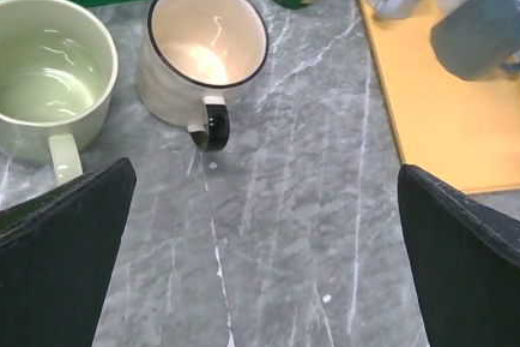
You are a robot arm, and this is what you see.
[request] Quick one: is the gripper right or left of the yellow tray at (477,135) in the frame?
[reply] Left.
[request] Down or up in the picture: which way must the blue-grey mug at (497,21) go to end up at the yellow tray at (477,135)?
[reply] Down.
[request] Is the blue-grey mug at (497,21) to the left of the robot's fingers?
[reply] Nope.
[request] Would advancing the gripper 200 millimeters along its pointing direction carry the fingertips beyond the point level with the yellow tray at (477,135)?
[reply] Nope.
